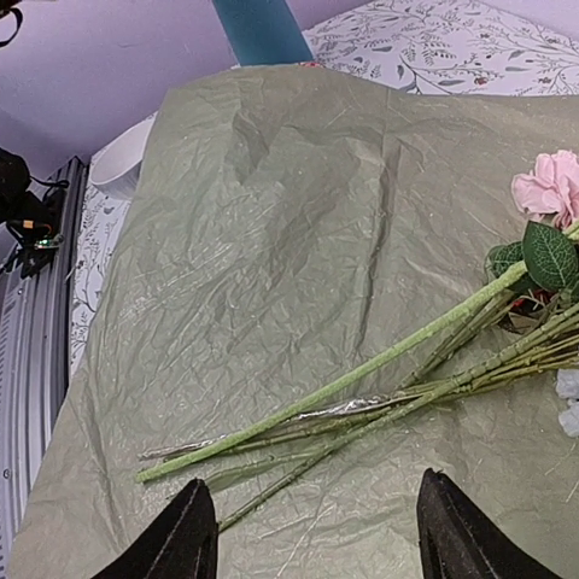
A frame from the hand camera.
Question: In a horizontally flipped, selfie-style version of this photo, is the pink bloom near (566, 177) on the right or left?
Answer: left

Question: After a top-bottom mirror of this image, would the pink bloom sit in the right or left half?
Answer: right

